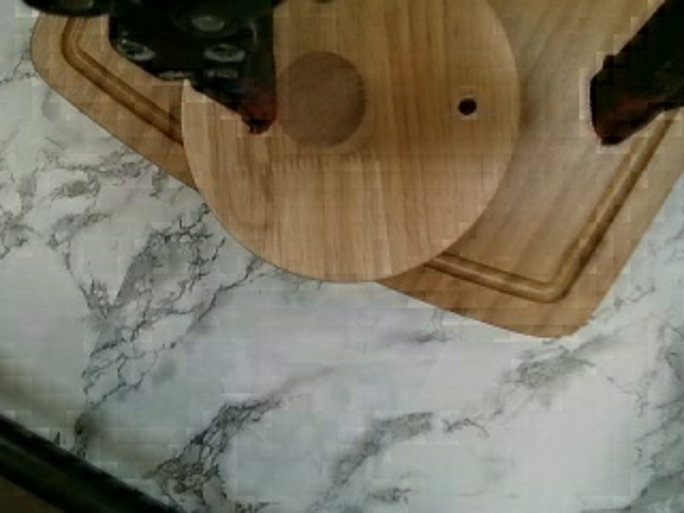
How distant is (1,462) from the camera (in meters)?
0.28

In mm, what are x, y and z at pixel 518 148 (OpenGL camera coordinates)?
(77, 47, -294)

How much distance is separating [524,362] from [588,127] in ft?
0.38

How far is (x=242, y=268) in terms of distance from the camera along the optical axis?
33.6 centimetres

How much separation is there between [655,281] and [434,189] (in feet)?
0.39

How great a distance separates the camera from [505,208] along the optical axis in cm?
30.0

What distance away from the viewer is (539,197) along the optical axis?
29.7cm

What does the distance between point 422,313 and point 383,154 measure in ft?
0.29

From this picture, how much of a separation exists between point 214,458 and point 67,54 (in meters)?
0.22

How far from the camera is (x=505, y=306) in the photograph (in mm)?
307

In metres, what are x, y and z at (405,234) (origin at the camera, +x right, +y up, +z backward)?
(0.027, 0.010, -0.283)

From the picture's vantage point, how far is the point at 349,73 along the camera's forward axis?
209 millimetres

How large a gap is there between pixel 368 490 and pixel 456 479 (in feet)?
0.15

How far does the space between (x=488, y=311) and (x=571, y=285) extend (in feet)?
0.12

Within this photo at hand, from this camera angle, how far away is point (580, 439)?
33.3 cm

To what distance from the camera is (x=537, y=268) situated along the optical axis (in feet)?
0.99

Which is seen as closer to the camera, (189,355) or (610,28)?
(610,28)

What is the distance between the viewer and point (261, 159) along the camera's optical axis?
0.28 metres

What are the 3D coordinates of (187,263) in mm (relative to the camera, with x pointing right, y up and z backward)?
(-80, -4, -338)

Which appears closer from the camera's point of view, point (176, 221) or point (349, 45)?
point (349, 45)

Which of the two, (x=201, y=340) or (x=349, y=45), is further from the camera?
(x=201, y=340)
